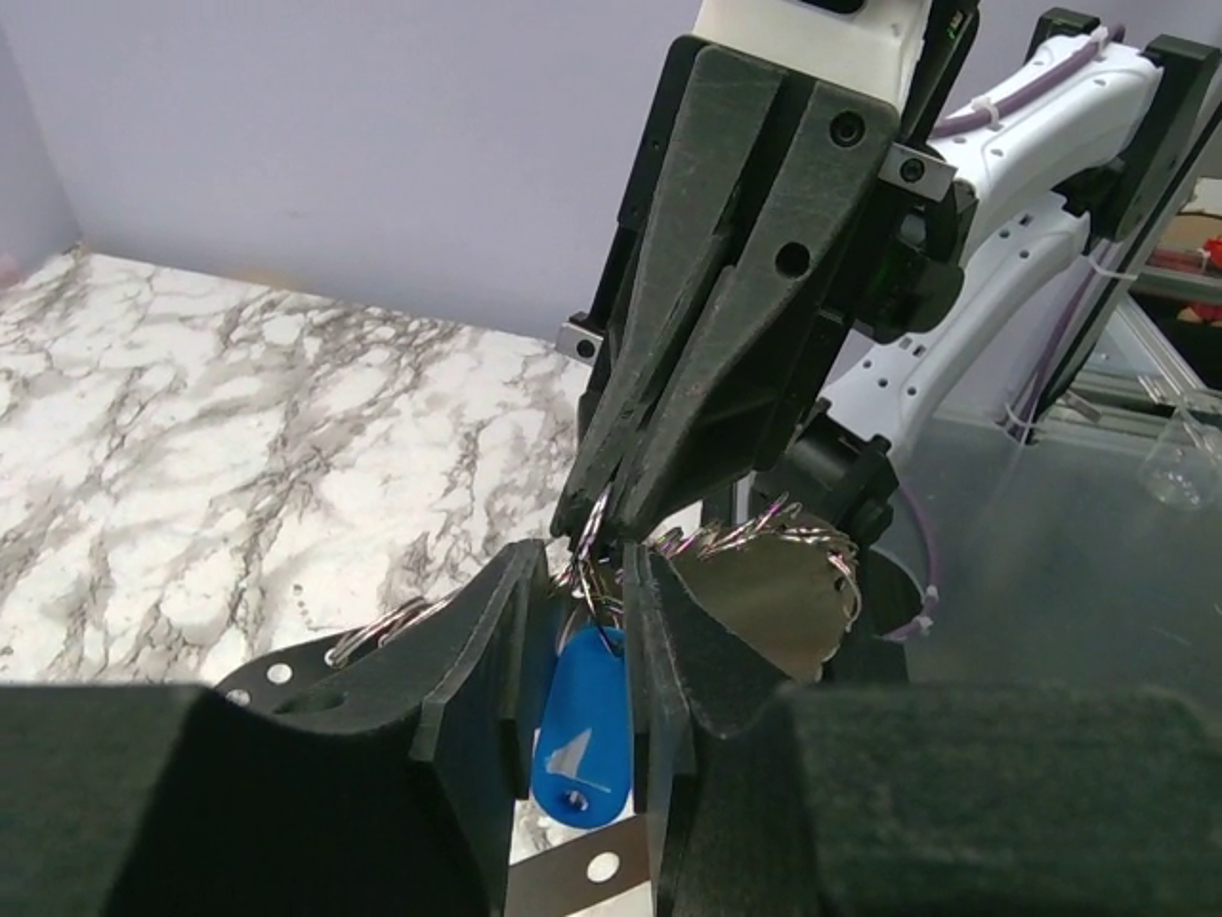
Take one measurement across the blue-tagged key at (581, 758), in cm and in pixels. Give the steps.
Real span ≈ 3.9 cm
Edges: (581, 631), (581, 828)
Apparent span = 828 - 631 = 197 px
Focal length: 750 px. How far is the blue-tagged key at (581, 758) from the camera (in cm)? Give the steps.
Depth = focal length × real span / apparent span = 750 × 3.9 / 197 = 14.8 cm
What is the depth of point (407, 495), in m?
0.596
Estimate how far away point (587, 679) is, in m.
0.153
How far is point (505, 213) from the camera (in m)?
0.743
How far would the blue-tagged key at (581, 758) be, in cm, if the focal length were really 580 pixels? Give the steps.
Depth = focal length × real span / apparent span = 580 × 3.9 / 197 = 11.5 cm
